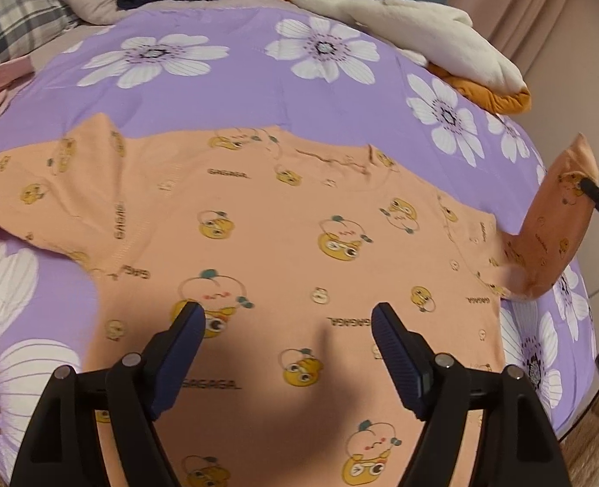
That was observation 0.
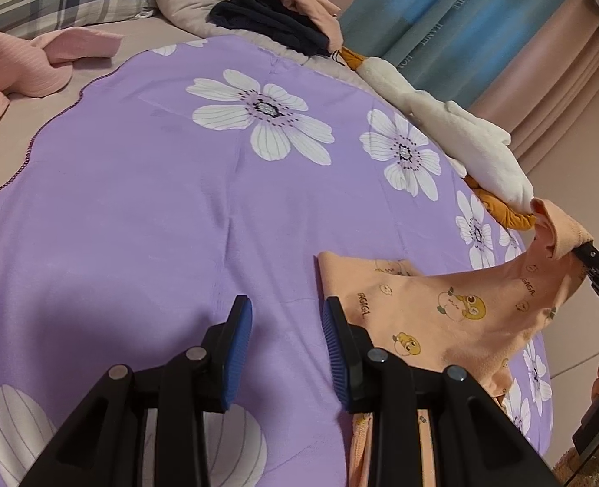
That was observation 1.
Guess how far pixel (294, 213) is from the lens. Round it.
Estimated at 0.25 meters.

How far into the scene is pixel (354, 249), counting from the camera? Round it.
Maybe 0.27 meters.

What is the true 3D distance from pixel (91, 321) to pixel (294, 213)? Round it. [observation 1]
About 0.19 meters, straight-line.

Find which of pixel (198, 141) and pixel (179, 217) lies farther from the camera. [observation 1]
Pixel (198, 141) is further away.

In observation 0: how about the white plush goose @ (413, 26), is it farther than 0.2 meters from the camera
Yes

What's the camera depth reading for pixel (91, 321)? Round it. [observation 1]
Looks like 0.11 meters.

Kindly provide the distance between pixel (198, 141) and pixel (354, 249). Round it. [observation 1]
I'd say 0.19 meters.

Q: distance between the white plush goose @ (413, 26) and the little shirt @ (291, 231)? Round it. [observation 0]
roughly 0.66 meters

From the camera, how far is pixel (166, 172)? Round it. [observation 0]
Somewhere near 0.19 meters.

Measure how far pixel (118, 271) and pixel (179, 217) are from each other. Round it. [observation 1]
They're about 0.06 meters apart.

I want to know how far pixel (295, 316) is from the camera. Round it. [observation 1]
Roughly 0.18 meters from the viewpoint.

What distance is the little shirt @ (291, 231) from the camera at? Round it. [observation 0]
Looks like 0.20 meters.

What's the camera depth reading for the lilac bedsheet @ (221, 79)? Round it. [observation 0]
0.30 meters, roughly.

